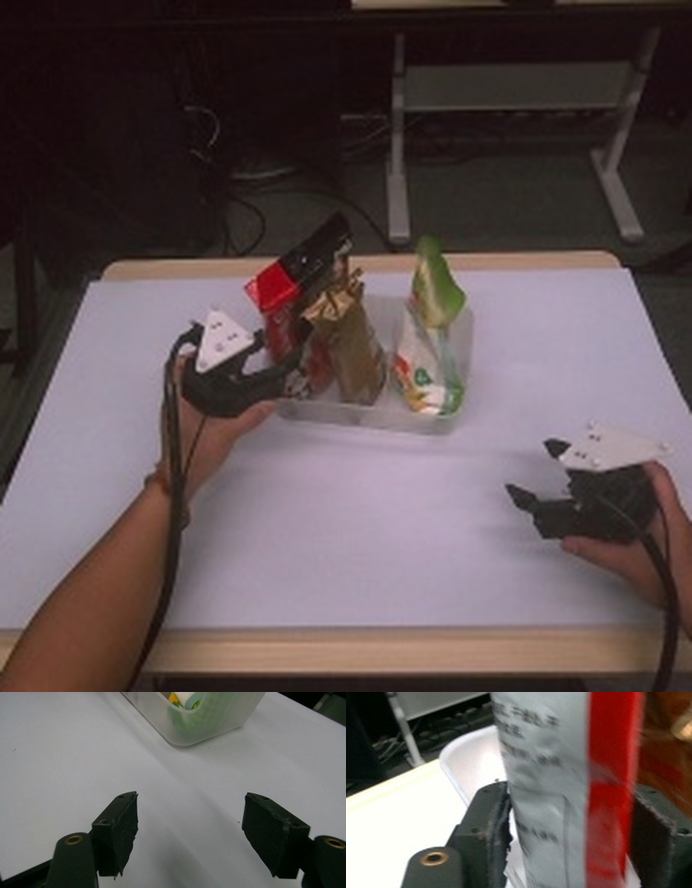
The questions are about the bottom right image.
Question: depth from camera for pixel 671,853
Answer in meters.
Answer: 0.07 meters

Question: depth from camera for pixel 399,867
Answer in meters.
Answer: 0.24 meters

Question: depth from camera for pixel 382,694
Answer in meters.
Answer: 1.46 meters

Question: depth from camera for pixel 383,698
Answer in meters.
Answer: 1.47 meters

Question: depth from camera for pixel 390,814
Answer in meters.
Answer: 0.29 meters

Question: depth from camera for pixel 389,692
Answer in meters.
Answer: 1.43 meters

